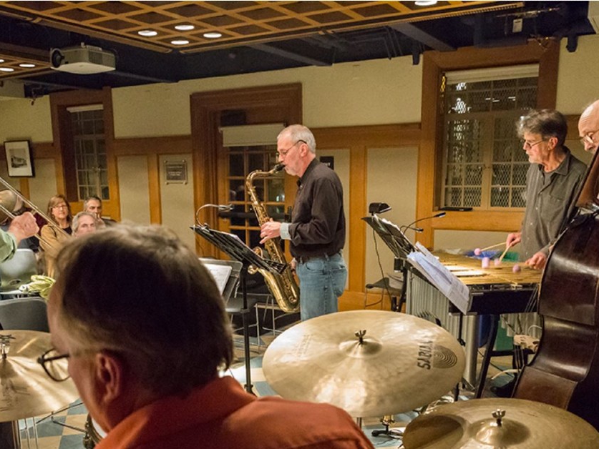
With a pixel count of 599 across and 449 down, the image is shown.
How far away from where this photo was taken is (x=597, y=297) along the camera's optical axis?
196 cm

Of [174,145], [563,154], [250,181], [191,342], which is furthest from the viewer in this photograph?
[174,145]

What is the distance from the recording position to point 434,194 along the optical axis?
5.04 m

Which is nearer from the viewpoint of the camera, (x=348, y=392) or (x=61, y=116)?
(x=348, y=392)

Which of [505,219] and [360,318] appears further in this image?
[505,219]

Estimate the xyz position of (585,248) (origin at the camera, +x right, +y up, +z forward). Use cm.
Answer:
(107, -9, 204)

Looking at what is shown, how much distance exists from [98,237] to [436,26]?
172 inches

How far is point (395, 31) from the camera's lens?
4785 millimetres

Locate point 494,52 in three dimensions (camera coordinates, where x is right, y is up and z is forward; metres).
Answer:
(1.67, 1.48, 4.60)

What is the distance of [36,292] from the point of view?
3752 millimetres

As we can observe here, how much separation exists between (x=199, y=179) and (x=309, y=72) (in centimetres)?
178

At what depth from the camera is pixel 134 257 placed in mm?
724

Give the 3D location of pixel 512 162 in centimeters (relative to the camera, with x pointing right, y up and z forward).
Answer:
(195, 57, 495)

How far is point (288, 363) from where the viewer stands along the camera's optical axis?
1.54m

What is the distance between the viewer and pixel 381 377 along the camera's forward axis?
4.81 ft

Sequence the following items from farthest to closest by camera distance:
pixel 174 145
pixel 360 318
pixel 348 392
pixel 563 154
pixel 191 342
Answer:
1. pixel 174 145
2. pixel 563 154
3. pixel 360 318
4. pixel 348 392
5. pixel 191 342

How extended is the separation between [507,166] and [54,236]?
4256mm

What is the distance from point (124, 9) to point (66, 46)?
5.17 feet

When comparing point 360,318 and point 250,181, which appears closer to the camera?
point 360,318

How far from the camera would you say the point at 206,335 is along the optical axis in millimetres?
754

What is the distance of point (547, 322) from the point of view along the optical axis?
216 centimetres

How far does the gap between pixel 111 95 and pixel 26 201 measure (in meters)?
4.18

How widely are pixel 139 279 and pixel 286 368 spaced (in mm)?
893
